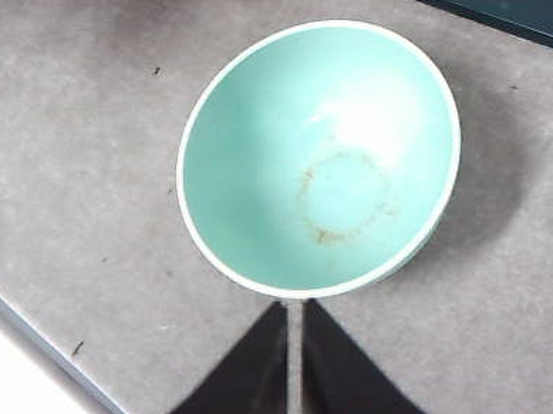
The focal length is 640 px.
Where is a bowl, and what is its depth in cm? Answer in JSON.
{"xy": [316, 168], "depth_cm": 31.7}
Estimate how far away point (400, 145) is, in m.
0.301
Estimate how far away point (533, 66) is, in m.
0.297
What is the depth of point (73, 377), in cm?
32.4
